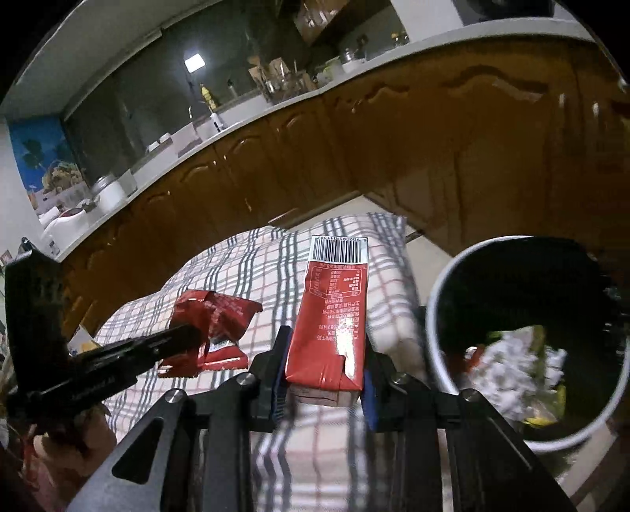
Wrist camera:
Prompt: Check this for me: is the red carton at (335, 318) narrower than 1 cm? (Y/N)
Response: N

Prompt: The plaid cloth at (251, 260) doesn't move. Which way, right or left, does the white bin at (432, 314) need to travel in the image to reach it?
Response: Left

Prompt: With respect to the white bin at (432, 314), is the red carton at (335, 318) on the right or the left as seen in the photo?
Response: Left

Prompt: When the plaid cloth at (251, 260) is the comparison point, does the white bin at (432, 314) sit farther from the camera or closer to it?
Response: Closer

Prompt: What depth direction, closer to the camera or farther from it, takes the red carton at (335, 318) to the plaid cloth at (251, 260)?
Response: Farther

